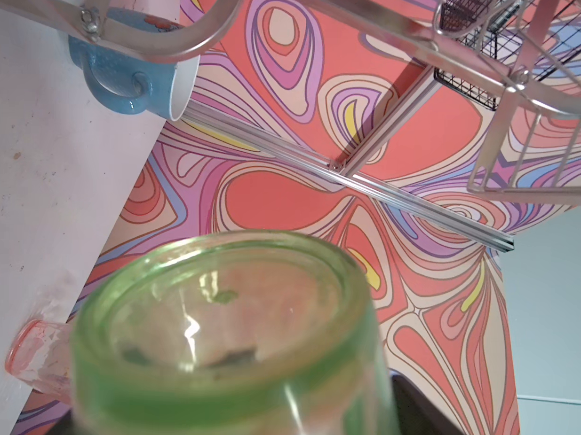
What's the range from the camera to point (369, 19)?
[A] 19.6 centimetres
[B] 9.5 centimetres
[A]

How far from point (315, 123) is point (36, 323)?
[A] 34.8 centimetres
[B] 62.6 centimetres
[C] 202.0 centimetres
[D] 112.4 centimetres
[B]

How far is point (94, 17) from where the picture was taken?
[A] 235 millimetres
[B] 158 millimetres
[B]

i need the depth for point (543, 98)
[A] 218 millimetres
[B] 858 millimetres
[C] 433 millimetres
[A]

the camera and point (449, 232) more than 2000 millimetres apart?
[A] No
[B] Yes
[A]

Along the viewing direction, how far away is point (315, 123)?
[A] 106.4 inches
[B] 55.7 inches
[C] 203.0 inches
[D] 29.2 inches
[D]

